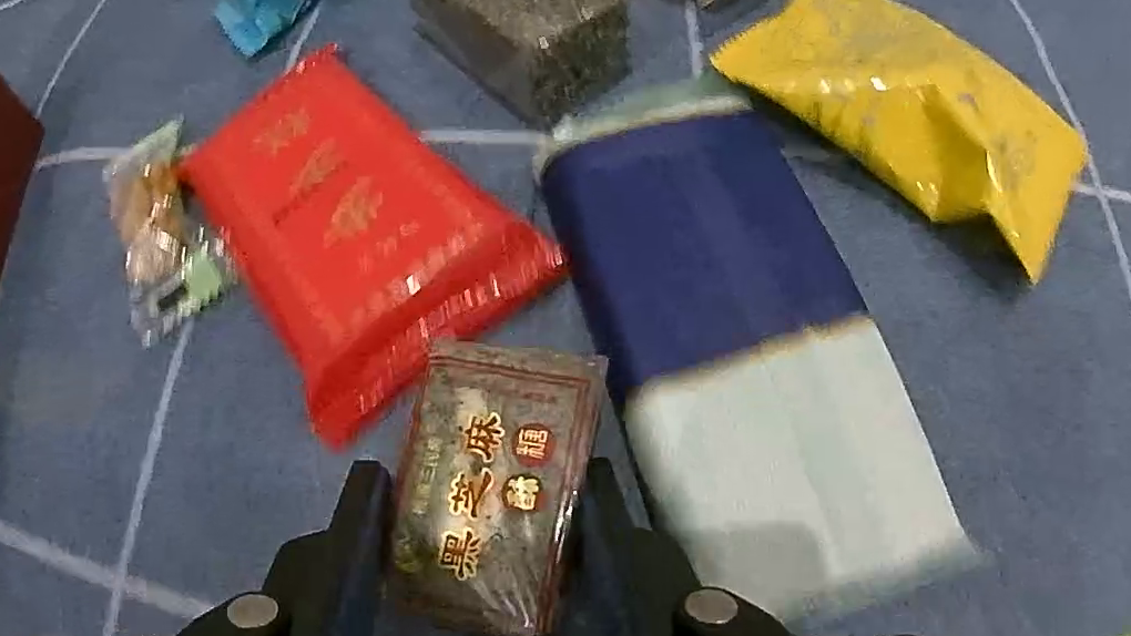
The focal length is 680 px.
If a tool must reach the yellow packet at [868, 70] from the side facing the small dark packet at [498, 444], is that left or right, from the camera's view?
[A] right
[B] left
B
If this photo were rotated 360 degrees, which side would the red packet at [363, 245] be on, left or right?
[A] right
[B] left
B
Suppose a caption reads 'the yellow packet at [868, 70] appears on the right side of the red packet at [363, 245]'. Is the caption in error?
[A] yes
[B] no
B
